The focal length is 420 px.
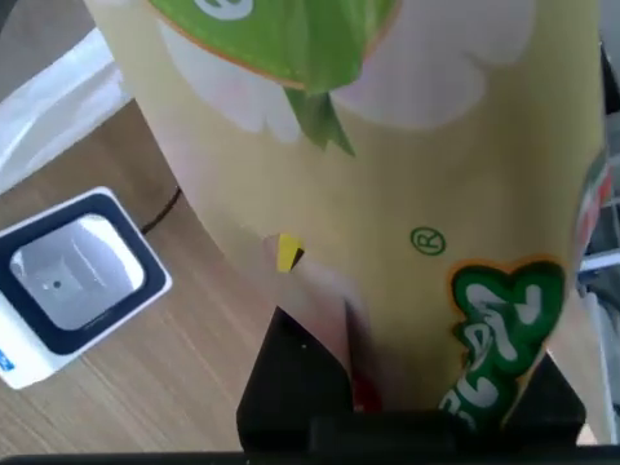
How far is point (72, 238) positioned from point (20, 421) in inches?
5.06

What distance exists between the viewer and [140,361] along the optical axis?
34.8cm

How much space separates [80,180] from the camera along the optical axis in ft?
1.133

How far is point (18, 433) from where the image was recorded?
286mm

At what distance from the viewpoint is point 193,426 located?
36.2 cm

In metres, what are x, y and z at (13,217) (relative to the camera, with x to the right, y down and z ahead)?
(-0.210, -0.011, 0.309)

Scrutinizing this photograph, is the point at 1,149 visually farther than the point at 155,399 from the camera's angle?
No

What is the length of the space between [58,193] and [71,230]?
0.076 m

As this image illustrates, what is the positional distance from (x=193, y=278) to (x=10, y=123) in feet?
0.636

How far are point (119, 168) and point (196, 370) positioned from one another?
188 millimetres

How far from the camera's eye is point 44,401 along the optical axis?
0.300 metres

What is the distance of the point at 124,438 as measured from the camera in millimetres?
325

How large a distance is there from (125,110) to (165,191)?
8.0 cm

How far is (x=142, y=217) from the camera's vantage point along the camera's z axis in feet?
1.233

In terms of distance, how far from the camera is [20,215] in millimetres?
312

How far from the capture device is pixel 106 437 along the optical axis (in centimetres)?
31.8

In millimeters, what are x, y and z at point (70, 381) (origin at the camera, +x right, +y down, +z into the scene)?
(-173, 108, 313)

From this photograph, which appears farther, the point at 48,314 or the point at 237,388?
the point at 237,388

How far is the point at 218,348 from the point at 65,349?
14.8 cm

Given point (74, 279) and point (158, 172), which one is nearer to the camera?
point (74, 279)

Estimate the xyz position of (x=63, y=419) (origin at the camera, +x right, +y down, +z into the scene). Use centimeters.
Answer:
(-17.3, 13.1, 30.4)
